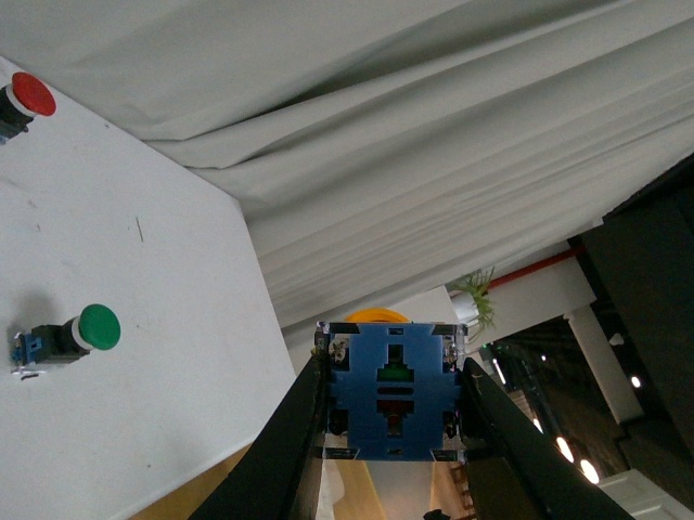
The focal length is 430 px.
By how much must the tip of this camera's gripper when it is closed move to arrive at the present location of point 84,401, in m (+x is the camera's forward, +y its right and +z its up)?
(0.275, -0.241, -0.098)

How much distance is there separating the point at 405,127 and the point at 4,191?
594mm

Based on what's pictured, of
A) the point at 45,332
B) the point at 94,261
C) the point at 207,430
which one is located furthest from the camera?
the point at 207,430

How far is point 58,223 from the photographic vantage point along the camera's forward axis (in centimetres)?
43.0

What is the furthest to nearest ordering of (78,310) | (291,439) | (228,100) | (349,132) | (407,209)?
(407,209) > (349,132) > (228,100) > (78,310) > (291,439)

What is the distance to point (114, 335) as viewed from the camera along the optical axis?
1.123 feet

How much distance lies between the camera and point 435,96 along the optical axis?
0.727 meters

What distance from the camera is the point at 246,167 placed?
0.760m

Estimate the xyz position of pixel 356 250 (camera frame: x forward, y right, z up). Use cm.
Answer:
(127.5, 2.5, 4.5)

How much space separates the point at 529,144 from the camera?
3.325 feet

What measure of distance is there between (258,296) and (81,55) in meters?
0.467

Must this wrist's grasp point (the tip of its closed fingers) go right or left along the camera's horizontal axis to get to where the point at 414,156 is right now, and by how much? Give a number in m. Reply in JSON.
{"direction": "right", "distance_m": 0.136}

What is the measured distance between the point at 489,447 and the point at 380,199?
3.007ft

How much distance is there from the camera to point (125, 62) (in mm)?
482

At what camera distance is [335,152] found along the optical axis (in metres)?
0.795

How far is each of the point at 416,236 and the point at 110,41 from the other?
104.5 cm

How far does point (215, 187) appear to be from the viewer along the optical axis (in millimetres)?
806

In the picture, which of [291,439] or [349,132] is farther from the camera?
[349,132]

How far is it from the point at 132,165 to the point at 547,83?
0.785m

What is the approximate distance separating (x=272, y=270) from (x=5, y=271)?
82.6 cm

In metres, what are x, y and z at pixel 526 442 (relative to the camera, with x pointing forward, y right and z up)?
(0.072, 0.030, -0.030)

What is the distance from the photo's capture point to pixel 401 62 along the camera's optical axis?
0.647 metres

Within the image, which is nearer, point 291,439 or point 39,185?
point 291,439

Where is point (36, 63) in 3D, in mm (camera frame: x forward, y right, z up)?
(457, -332, 217)

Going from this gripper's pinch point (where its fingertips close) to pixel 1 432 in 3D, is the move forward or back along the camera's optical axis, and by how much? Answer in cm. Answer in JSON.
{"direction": "forward", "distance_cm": 20.4}

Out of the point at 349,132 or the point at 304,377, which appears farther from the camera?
the point at 349,132

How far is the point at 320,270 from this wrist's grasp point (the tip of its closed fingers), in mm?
1226
